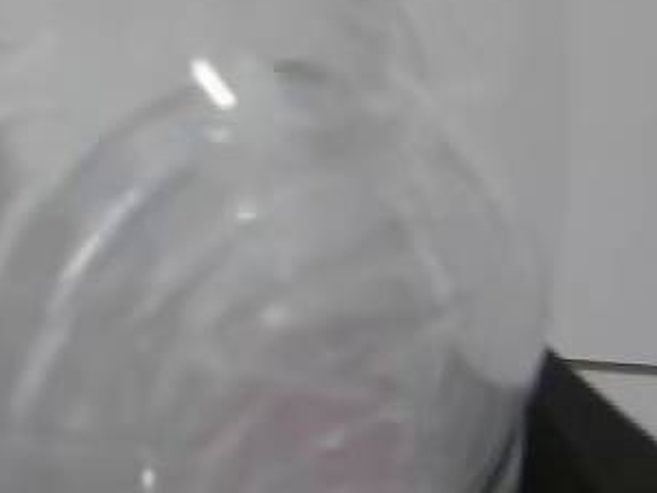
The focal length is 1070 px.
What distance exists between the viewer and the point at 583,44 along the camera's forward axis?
13.70 inches

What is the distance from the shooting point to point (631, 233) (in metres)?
0.352

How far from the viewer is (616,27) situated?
34.2cm

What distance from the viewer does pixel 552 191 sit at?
35.8 centimetres
